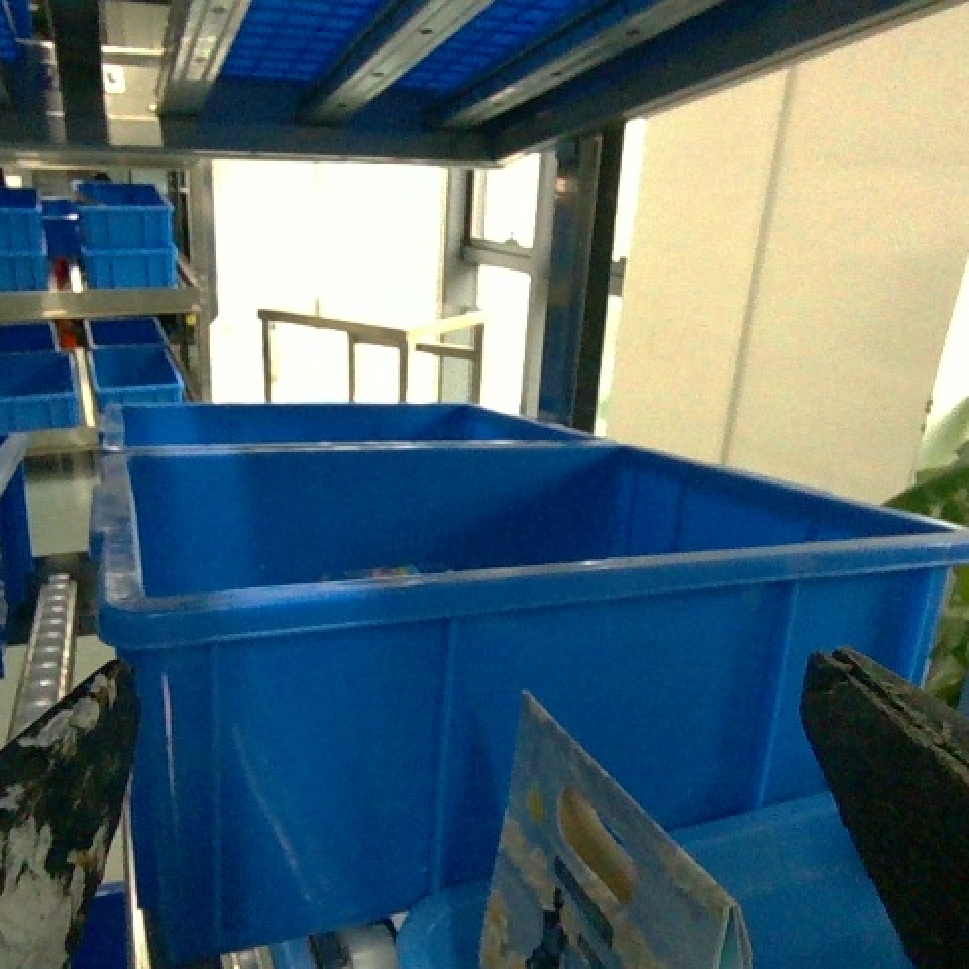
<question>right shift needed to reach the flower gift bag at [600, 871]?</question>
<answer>yes</answer>
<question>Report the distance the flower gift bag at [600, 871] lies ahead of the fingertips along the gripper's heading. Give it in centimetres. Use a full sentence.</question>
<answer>Looking down the gripper's axis, the fingertips are behind the flower gift bag at [600, 871] by 8.5 cm.</answer>
